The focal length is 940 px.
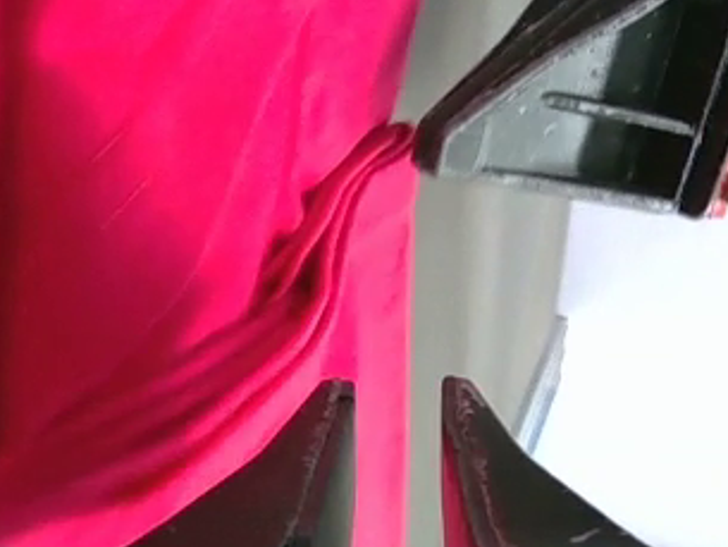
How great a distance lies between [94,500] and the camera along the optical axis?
0.14 m

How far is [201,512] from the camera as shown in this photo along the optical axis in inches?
3.59

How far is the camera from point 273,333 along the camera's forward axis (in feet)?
0.61

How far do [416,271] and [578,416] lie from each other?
0.65 metres

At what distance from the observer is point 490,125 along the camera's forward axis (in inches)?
9.14

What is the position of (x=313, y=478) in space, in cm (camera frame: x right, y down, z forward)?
(-0.5, 2.2, 10.0)

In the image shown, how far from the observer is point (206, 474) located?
0.529 ft

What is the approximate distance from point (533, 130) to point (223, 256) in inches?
4.22

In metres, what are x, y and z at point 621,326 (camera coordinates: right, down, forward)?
(0.239, 0.049, 0.860)

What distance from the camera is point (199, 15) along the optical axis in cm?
15.0

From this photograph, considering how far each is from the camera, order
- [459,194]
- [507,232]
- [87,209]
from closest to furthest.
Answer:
1. [87,209]
2. [459,194]
3. [507,232]

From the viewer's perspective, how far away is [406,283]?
292mm

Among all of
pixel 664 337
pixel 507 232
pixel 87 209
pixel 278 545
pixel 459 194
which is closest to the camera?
pixel 278 545

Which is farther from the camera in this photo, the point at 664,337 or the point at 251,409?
the point at 664,337

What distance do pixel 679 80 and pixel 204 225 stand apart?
16.0 cm

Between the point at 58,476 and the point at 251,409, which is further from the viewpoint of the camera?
the point at 251,409

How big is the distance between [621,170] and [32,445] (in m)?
0.19

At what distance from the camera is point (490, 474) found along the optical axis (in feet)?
0.33

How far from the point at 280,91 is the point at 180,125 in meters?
0.04

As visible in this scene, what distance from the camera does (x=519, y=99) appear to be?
9.19 inches

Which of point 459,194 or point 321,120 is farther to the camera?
point 459,194

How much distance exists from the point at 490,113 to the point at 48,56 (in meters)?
0.13

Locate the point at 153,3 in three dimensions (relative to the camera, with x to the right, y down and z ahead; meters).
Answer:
(-0.031, -0.039, 0.137)
